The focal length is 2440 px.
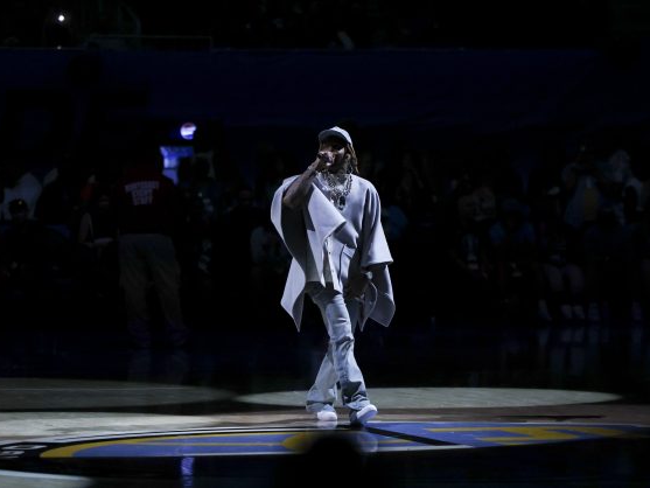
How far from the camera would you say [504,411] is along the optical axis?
16.3 meters

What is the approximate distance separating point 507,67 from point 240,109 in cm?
371

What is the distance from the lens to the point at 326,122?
33.6 meters

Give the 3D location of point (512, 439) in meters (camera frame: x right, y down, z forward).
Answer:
(1.02, 1.06, 13.30)

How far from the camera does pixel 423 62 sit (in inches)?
1334

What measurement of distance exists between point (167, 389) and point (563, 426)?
531 cm

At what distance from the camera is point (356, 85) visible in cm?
3364

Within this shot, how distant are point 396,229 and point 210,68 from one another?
379 centimetres

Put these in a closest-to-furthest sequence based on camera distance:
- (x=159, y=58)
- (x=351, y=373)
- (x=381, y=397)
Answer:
(x=351, y=373), (x=381, y=397), (x=159, y=58)

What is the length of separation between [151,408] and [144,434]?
2.97 m

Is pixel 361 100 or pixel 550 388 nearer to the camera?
pixel 550 388

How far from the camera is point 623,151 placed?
35.1 m

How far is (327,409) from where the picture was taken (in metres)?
15.0

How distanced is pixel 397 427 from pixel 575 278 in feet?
60.8

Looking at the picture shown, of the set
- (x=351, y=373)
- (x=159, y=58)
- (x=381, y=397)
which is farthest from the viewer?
(x=159, y=58)

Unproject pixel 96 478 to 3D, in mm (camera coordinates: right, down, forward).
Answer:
(-1009, 1032, 10770)

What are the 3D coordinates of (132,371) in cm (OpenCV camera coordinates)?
(-171, 113, 2164)

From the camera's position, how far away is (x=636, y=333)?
29065mm

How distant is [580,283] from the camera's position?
32.6 m

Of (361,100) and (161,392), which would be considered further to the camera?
(361,100)

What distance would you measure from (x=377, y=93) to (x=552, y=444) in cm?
2095

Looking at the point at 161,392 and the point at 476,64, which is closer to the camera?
the point at 161,392

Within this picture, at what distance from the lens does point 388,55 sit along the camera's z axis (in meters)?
34.0
